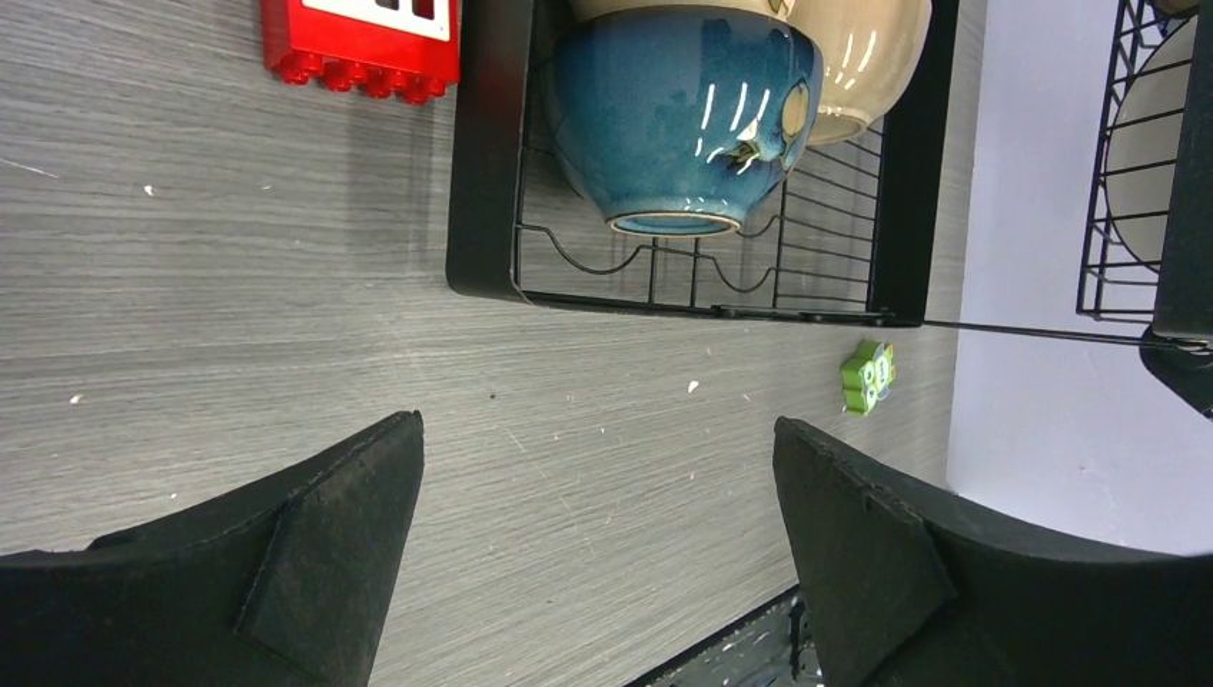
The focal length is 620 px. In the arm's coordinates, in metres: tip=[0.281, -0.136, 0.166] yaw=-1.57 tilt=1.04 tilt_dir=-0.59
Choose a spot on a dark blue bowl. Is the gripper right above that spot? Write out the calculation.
Dark blue bowl: pixel (680, 85)
Spot straight below the gripper: (351, 370)
Error right in the image ≈ 0.075 m
Error up in the image ≈ 0.106 m
Image right, in the arm's axes = (cos(yaw), sin(yaw)) = (cos(-1.57), sin(-1.57)) = (0.001, -1.000)
Image up, in the arm's axes = (-sin(yaw), cos(yaw)) = (1.000, 0.001)
Move = error right · image right + error up · image up = 0.075 · (0.001, -1.000) + 0.106 · (1.000, 0.001) = (0.106, -0.075) m
New position = tip + move = (0.281, -0.136) + (0.106, -0.075) = (0.387, -0.211) m
Length of the move = √(0.106² + (-0.075)²) = 0.130 m
Lined up (within 0.02 m)? 0.130 ≥ 0.02, so no
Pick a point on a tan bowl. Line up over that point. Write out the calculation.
Tan bowl: pixel (866, 32)
Spot straight below the gripper: (351, 370)
Error right in the image ≈ 0.221 m
Error up in the image ≈ 0.166 m
Image right, in the arm's axes = (cos(yaw), sin(yaw)) = (cos(-1.57), sin(-1.57)) = (0.001, -1.000)
Image up, in the arm's axes = (-sin(yaw), cos(yaw)) = (1.000, 0.001)
Move = error right · image right + error up · image up = 0.221 · (0.001, -1.000) + 0.166 · (1.000, 0.001) = (0.166, -0.221) m
New position = tip + move = (0.281, -0.136) + (0.166, -0.221) = (0.447, -0.357) m
Length of the move = √(0.166² + (-0.221)²) = 0.276 m
Lined up already (within 0.02 m)? 0.276 ≥ 0.02, so no
